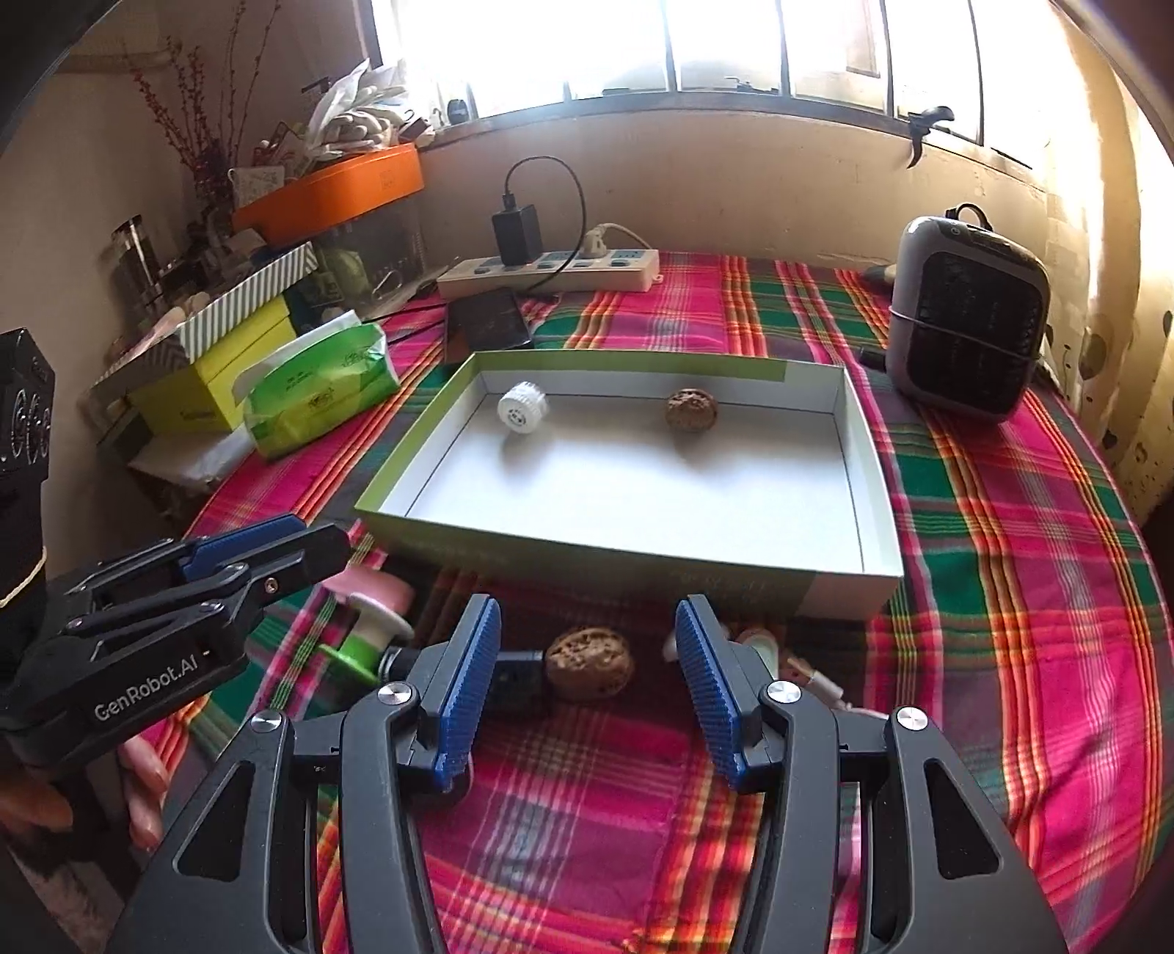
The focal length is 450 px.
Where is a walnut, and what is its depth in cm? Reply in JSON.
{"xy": [692, 409], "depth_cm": 23.6}
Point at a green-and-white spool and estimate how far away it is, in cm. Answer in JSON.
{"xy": [367, 639], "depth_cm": 16.5}
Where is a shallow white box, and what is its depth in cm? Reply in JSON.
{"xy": [874, 470], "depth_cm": 17.6}
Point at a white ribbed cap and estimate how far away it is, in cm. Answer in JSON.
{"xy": [523, 406], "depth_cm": 25.6}
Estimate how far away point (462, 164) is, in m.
0.499
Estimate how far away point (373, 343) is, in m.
0.326
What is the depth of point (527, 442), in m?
0.267
